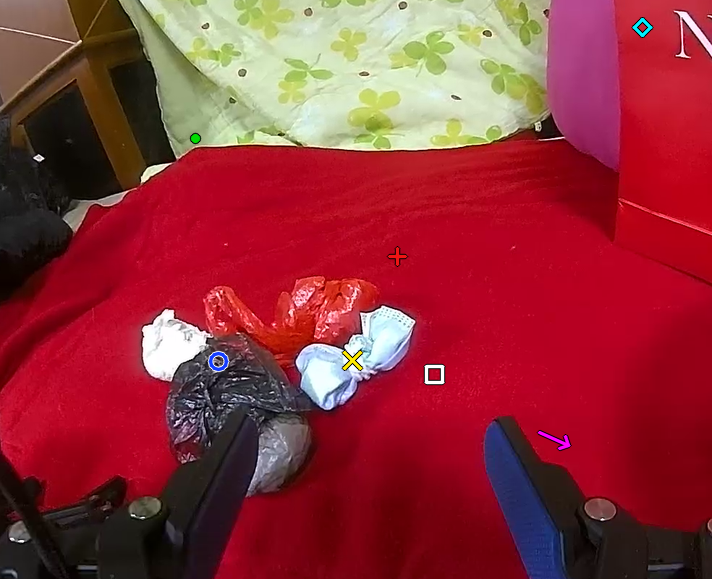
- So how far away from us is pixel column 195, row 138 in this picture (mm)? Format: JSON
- {"value_mm": 1025}
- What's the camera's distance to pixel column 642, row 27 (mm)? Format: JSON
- {"value_mm": 217}
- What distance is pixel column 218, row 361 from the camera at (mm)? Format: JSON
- {"value_mm": 264}
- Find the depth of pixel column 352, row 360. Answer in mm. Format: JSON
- {"value_mm": 271}
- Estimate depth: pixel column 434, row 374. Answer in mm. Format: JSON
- {"value_mm": 277}
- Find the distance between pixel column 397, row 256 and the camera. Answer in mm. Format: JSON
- {"value_mm": 410}
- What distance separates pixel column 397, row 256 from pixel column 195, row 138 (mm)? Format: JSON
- {"value_mm": 833}
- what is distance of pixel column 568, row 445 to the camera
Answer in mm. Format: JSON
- {"value_mm": 208}
